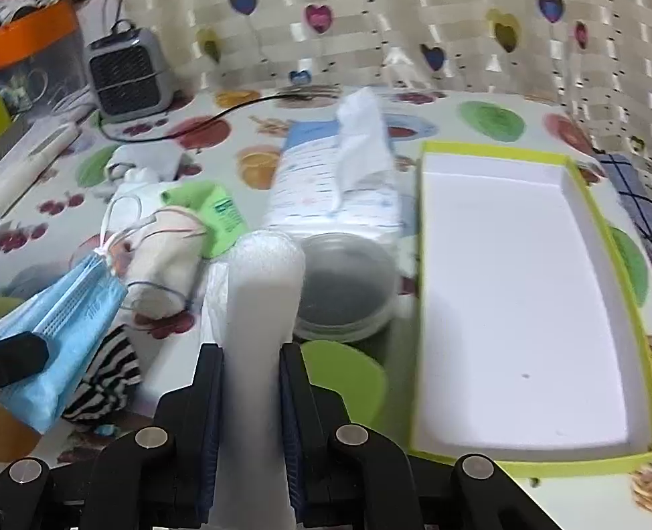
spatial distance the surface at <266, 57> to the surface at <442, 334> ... 55.3 centimetres
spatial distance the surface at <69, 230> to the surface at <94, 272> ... 24.5 centimetres
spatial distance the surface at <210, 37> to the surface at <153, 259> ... 52.3 centimetres
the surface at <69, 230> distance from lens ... 35.5 centimetres
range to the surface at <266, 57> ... 61.6 centimetres
